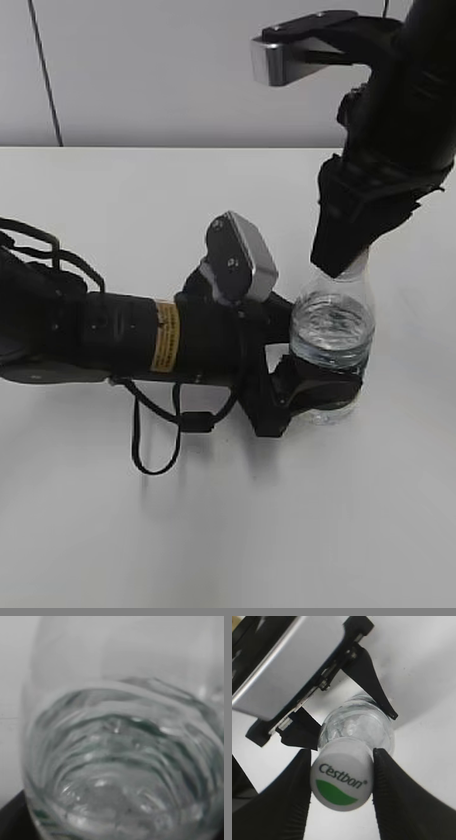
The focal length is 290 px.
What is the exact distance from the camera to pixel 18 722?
246 millimetres

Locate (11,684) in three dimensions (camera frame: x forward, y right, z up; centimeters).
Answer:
(28.5, -9.9, 4.2)

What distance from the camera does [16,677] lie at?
0.29 m

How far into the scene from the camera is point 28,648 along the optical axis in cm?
34.5

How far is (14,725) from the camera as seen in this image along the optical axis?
0.24 metres

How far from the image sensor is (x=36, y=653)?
0.34 m

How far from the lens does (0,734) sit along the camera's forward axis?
232mm

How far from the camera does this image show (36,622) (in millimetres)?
401

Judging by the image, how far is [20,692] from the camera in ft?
0.91

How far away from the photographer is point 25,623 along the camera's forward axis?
39.6 centimetres
